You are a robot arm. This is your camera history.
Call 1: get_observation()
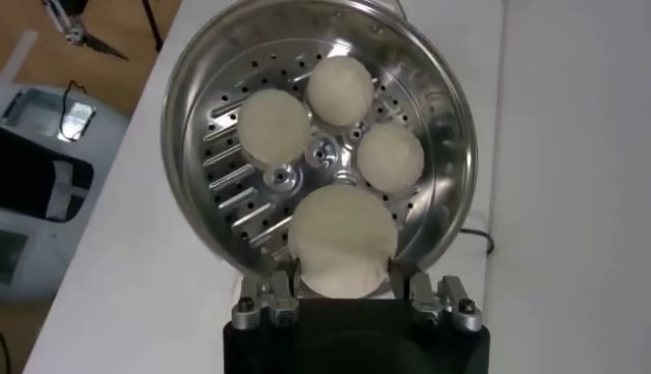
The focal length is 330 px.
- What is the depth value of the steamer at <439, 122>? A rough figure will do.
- The steamer at <439, 122> lies at roughly 15in from the camera.
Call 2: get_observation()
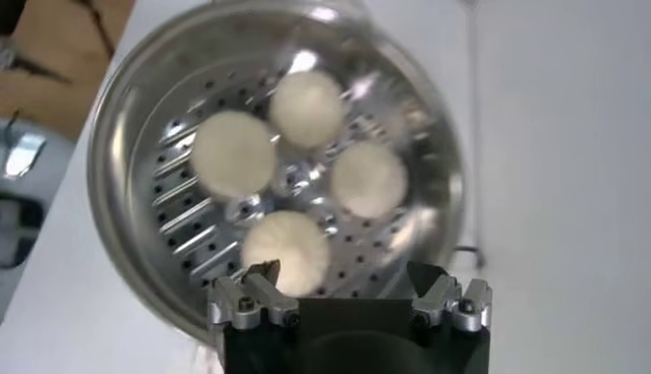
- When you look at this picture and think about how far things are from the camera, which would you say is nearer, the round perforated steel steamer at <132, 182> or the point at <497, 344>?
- Comparing how far the round perforated steel steamer at <132, 182> and the point at <497, 344> are from the camera, the nearer is the round perforated steel steamer at <132, 182>.
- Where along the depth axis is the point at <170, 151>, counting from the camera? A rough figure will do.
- The point at <170, 151> is at a depth of 12in.
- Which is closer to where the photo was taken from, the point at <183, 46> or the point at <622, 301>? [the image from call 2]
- Of the point at <183, 46> and the point at <622, 301>, the camera is closer to the point at <183, 46>.
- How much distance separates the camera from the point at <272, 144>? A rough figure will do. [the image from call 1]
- The camera sees the point at <272, 144> at a depth of 13in.
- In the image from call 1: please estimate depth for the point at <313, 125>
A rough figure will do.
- The z-distance from the camera to the point at <313, 125> is 15in.
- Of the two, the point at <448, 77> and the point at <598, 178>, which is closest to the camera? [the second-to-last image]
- Looking at the point at <448, 77> and the point at <598, 178>, the camera sits closer to the point at <448, 77>.
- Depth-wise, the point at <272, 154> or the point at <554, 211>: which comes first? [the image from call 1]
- Of the two, the point at <272, 154> and the point at <554, 211>, the one nearest the camera is the point at <272, 154>.
